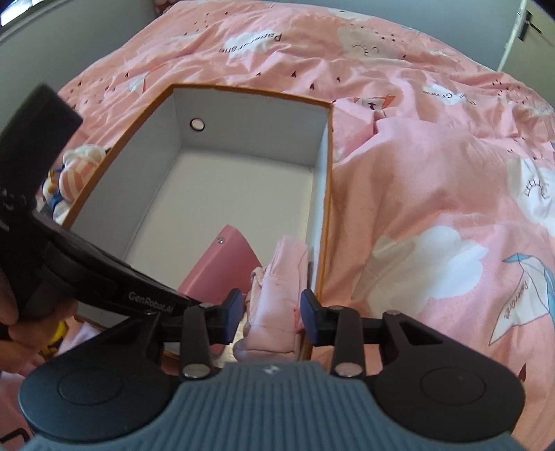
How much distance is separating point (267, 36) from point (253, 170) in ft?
1.316

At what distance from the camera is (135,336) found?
0.072 meters

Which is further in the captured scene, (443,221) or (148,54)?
(148,54)

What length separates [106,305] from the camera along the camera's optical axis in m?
0.095

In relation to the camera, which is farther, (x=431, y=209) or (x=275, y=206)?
(x=275, y=206)

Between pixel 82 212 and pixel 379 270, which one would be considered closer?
pixel 82 212

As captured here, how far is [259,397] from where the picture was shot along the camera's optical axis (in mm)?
47

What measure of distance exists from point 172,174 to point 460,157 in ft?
1.350

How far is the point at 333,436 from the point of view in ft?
0.118

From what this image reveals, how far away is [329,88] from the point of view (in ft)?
1.469

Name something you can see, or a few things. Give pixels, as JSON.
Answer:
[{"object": "pink pouch", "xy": [277, 297]}]

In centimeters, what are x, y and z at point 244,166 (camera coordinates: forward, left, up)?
(37.5, 4.1, 10.1)

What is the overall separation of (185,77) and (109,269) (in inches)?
20.20

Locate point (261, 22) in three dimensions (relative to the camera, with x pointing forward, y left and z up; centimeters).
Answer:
(52.3, 2.8, 56.4)

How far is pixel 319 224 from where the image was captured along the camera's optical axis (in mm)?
224

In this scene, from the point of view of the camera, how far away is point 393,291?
0.227 meters

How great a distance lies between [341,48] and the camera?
56.3 cm

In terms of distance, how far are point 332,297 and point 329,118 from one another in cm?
20.4
